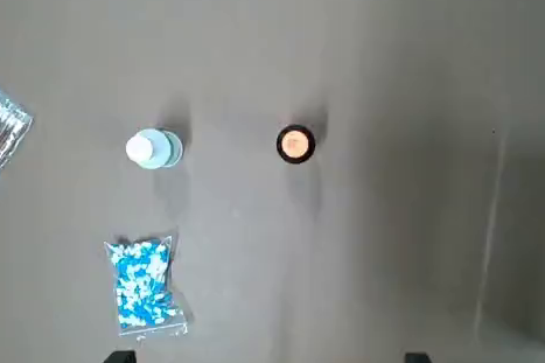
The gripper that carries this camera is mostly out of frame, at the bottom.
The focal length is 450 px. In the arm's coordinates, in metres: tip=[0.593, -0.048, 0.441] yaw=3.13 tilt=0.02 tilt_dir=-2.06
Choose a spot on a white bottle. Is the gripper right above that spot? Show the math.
White bottle: at (156, 148)
Where the gripper would land: (293, 214)
Gap right in the picture ≈ -0.154 m
Gap up in the picture ≈ 0.084 m
Picture right, in the arm's axes = (cos(yaw), sin(yaw)) = (cos(3.13), sin(3.13)) = (-1.000, 0.012)
Picture up, in the arm's axes = (-sin(yaw), cos(yaw)) = (-0.012, -1.000)
Move = gap right × picture right + gap up × picture up = -0.154 × (-1.000, 0.012) + 0.084 × (-0.012, -1.000) = (0.153, -0.086) m
Goal = tip + move = (0.593, -0.048) + (0.153, -0.086) = (0.746, -0.134) m
Distance to move = √(0.153² + (-0.086)²) = 0.176 m
Lined up (within 0.02 m)? 0.176 ≥ 0.02, so no
